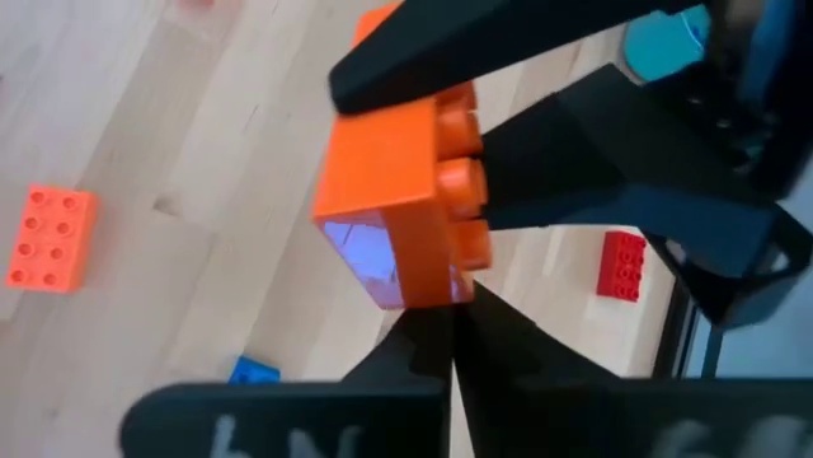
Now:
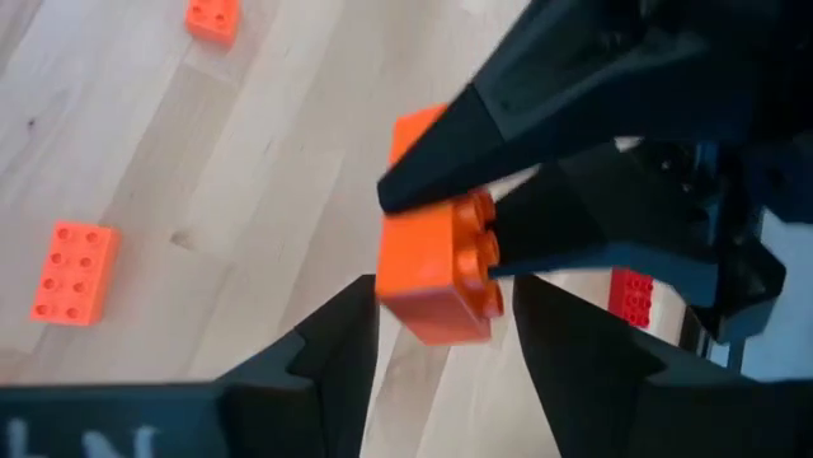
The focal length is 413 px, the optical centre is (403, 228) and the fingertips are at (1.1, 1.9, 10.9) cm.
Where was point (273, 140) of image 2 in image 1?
[259, 104]
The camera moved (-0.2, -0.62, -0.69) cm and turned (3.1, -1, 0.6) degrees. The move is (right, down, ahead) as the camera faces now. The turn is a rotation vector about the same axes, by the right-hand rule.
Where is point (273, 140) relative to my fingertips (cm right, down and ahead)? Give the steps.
In image 1: (259, 104)
Lens distortion: small
With the camera's turn undone = (259, 104) rotated by (-3.1, 1, -0.6) degrees = (268, 130)
Shift in y = 130 - 140 = -10 px
Pixels from centre = 130 - 228 = -98 px
Depth = (focal length * move down - pixels from centre * move ahead) / shift = (413 * (-0.62) - (-98) * (-0.69)) / (-10) = (-256.06 - 67.62) / (-10) = -323.68 / (-10) = 32.4 cm
Right of the camera = (x - centre x) * depth / focal length = (273 - 403) * 32.4 / 413 = -10.2 cm
Down from the camera = (y - centre y) * depth / focal length = (140 - 228) * 32.4 / 413 = -6.9 cm
Offset = (right, down, depth) - fingertips = (-10.2, -6.9, 32.4) - (1.1, 1.9, 10.9) = (-11.3, -8.8, 21.5) cm
Between the fingers? no
